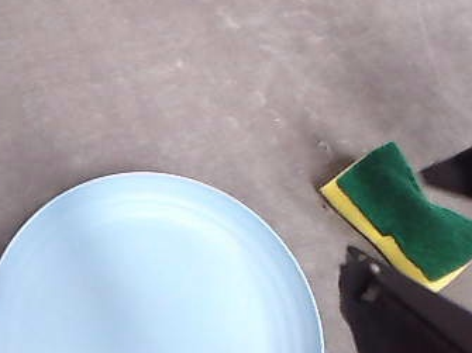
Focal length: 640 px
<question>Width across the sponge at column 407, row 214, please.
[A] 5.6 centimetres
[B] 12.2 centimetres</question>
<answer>A</answer>
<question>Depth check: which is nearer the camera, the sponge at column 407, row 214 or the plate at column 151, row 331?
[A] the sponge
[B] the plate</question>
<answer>B</answer>
